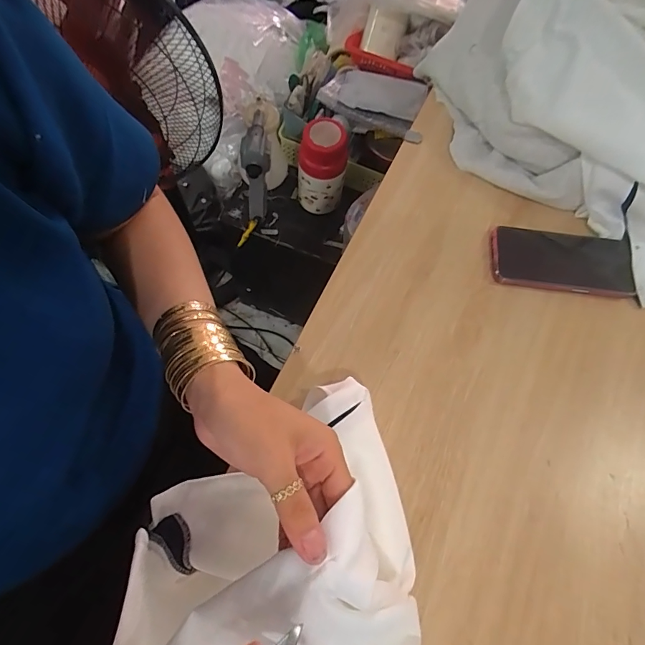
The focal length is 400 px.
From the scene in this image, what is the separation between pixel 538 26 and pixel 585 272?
31.4 centimetres

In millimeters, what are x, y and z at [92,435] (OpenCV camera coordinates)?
(-165, 81, 287)

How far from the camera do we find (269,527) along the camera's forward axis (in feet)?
1.016

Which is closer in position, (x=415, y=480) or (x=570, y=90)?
(x=415, y=480)

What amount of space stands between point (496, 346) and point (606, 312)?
0.145 meters

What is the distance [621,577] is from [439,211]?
418 millimetres

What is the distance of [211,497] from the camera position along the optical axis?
33.1 centimetres

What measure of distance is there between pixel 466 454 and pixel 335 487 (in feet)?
0.701

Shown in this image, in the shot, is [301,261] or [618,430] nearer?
[618,430]

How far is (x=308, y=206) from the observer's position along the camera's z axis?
2.990 ft

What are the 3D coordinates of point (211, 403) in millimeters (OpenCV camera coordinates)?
(-67, 49, 241)

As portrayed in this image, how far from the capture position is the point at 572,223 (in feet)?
1.674

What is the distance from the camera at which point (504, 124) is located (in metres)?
0.504

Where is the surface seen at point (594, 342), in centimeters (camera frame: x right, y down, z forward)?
(30.5, 2.3, 44.9)

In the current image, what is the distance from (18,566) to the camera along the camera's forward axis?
0.286m

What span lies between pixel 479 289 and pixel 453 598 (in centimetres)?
31.3

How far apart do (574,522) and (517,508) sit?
0.178 ft

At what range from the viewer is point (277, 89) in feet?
4.054

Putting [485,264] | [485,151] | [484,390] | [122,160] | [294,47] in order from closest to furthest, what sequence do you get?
[122,160]
[484,390]
[485,264]
[485,151]
[294,47]

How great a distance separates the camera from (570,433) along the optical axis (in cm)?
40.9

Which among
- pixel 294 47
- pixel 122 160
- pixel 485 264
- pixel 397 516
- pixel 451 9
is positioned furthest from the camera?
pixel 294 47

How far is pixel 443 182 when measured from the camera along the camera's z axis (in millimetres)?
531

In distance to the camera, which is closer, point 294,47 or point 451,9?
point 451,9
